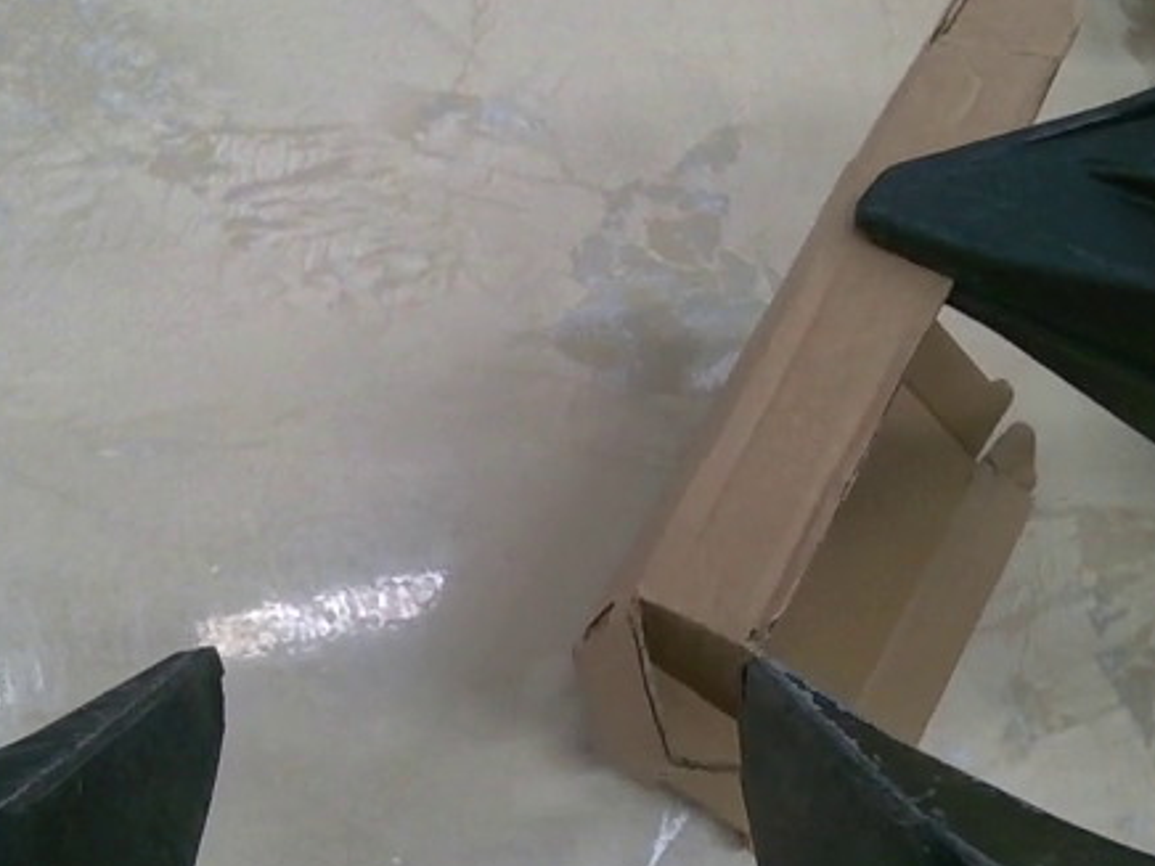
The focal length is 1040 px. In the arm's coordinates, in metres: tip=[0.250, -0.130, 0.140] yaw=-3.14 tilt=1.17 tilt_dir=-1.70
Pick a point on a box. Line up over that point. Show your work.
Box: at (777, 533)
Where the gripper would land: (346, 748)
Gap right in the image ≈ 0.046 m
Gap up in the image ≈ 0.024 m
Image right, in the arm's axes = (cos(yaw), sin(yaw)) = (cos(-3.14), sin(-3.14)) = (-1.000, -0.002)
Image up, in the arm's axes = (-sin(yaw), cos(yaw)) = (0.002, -1.000)
Move = gap right × image right + gap up × image up = 0.046 × (-1.000, -0.002) + 0.024 × (0.002, -1.000) = (-0.046, -0.024) m
New position = tip + move = (0.250, -0.130) + (-0.046, -0.024) = (0.204, -0.154) m
Length of the move = √((-0.046)² + (-0.024)²) = 0.052 m
Already lined up (within 0.02 m)? 0.052 ≥ 0.02, so no
